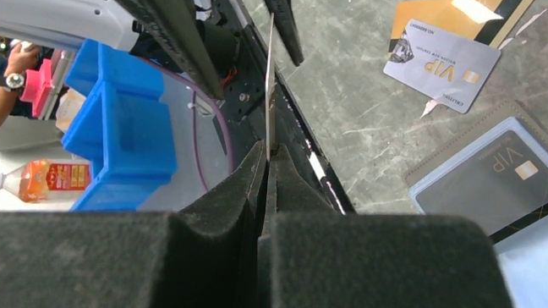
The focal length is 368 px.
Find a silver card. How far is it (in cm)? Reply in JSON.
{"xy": [440, 68], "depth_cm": 30.2}
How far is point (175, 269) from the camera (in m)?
0.036
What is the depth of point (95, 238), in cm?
3.2
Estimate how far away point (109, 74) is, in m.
0.579
